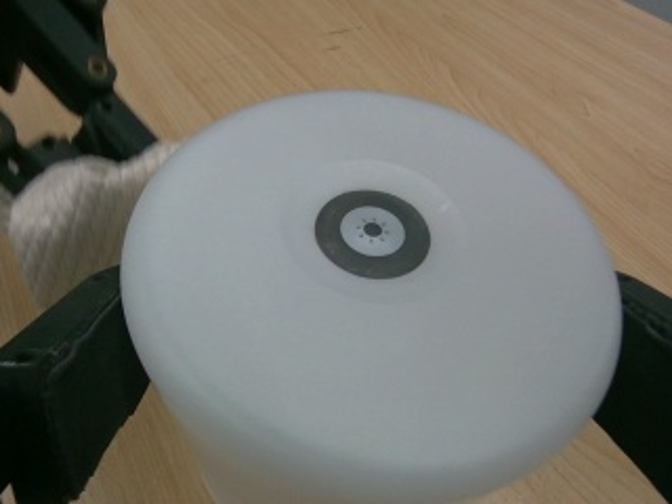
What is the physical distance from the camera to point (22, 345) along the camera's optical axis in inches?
2.28

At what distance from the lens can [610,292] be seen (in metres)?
0.07

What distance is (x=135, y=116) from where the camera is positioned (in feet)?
0.39

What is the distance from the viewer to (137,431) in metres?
0.17

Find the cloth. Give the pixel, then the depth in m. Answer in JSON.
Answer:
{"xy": [66, 223], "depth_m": 0.101}

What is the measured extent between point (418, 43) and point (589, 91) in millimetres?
129

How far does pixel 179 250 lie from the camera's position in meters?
0.07

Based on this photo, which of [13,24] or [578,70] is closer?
[13,24]

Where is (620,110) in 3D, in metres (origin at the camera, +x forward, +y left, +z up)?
(0.326, -0.197, 0.099)

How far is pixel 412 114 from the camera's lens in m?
0.09

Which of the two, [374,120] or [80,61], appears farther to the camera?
[80,61]

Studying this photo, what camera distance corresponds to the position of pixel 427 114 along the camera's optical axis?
0.292 feet

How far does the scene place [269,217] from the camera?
70mm

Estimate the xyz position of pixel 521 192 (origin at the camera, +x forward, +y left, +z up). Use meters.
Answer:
(0.078, -0.031, 0.010)

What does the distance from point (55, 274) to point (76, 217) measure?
0.73 inches

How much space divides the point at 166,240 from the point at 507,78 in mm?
335

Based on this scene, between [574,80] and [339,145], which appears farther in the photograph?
[574,80]

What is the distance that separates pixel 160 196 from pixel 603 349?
0.07 meters
